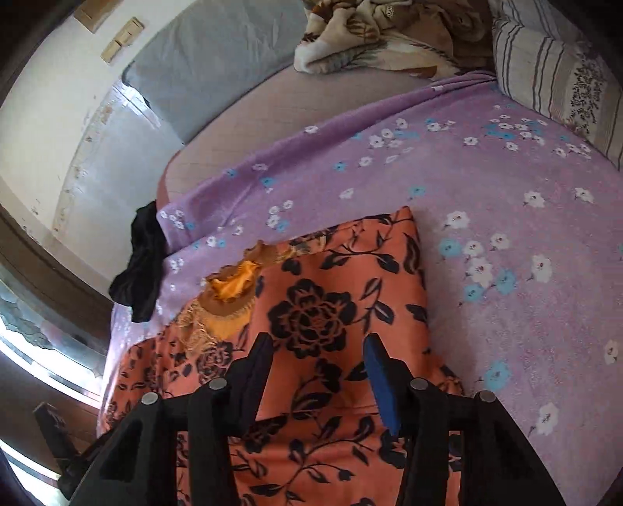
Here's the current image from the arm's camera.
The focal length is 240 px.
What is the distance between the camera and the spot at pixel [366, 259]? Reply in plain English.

217 mm, roughly.

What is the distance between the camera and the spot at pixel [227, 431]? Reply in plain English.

62 mm, roughly.

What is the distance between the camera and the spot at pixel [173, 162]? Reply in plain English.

487 mm, roughly.

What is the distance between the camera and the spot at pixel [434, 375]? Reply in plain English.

135 mm, roughly.

